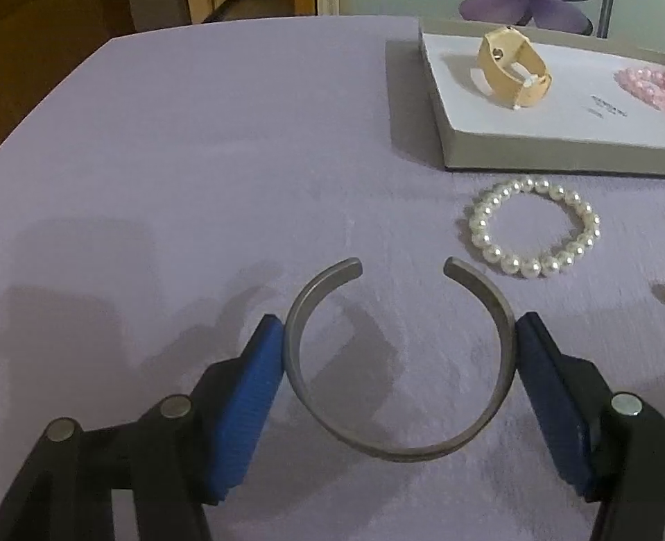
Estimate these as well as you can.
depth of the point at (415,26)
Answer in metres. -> About 0.380 metres.
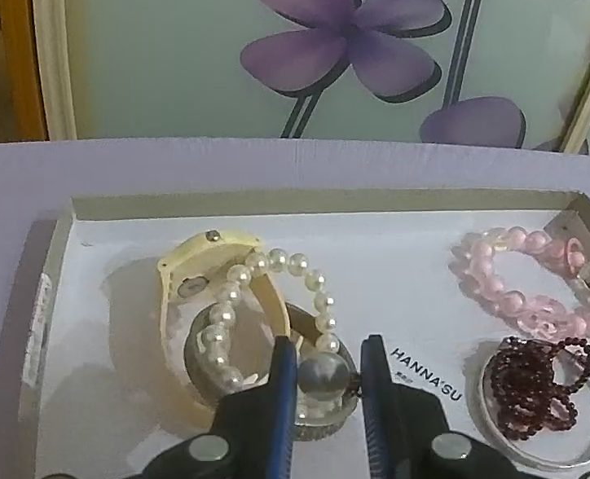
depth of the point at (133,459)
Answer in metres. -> About 0.161 metres.
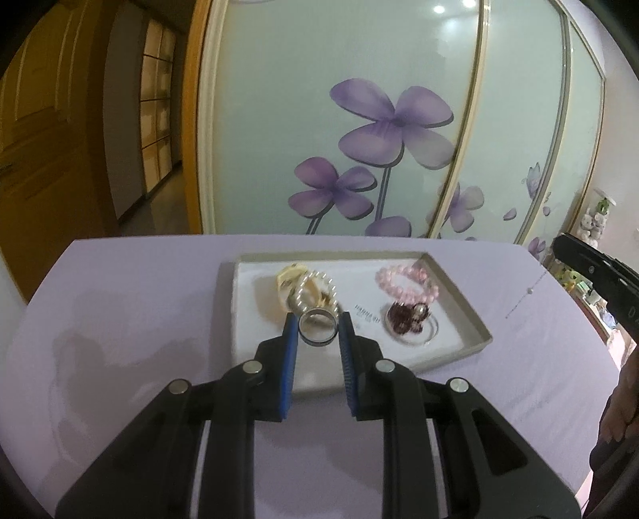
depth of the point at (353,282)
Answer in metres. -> About 0.335 metres.
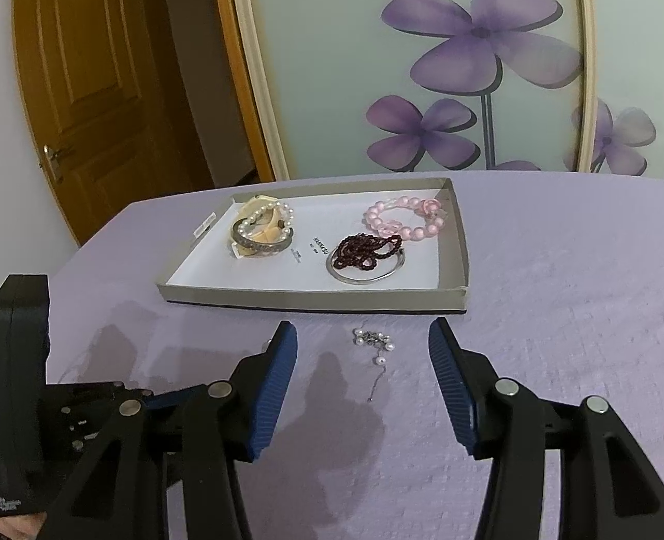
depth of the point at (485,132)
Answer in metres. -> About 0.648 metres.
